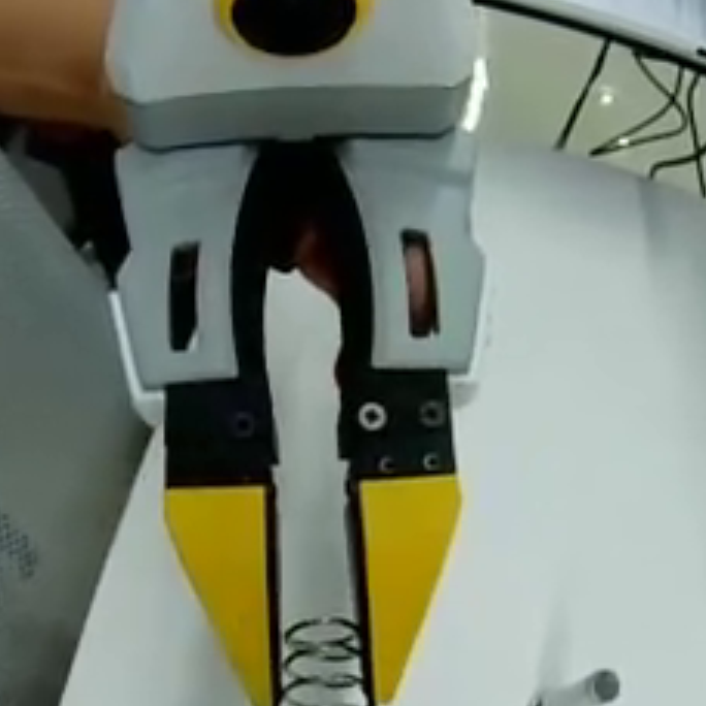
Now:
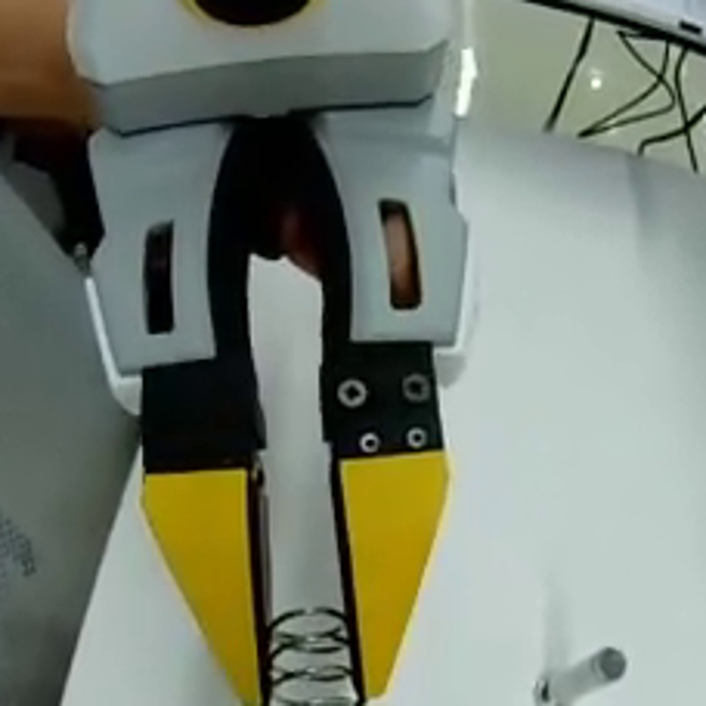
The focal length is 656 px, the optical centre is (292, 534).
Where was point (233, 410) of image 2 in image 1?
[252, 427]
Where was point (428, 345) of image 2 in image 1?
[444, 372]
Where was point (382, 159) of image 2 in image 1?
[404, 189]
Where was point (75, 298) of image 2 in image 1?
[88, 301]
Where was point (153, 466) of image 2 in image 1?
[173, 480]
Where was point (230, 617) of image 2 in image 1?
[246, 627]
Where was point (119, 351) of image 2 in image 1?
[143, 367]
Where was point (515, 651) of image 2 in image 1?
[513, 668]
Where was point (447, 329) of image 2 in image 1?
[462, 358]
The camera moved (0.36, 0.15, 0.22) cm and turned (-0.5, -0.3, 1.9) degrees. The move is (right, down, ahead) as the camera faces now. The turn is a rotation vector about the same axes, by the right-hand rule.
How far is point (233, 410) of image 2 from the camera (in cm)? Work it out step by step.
In image 1: (252, 427)
Lens distortion: small
Corrected for the turn = (252, 427) rotated by (0.5, 0.3, -1.9) degrees = (252, 422)
Disparity in x = 252 - 233 = 19 px
Pixels from centre = 252 - 292 = -40 px
Depth = (focal length · move right - pixels from centre · move ahead) / disparity = (656 · 0.36 - (-40) · 0.22) / 19 = (236.16 - (-8.8)) / 19 = 244.96 / 19 = 12.9 cm
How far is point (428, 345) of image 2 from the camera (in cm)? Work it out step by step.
In image 1: (444, 372)
Lens distortion: too large to triangulate
Estimated depth ≈ 12.2 cm
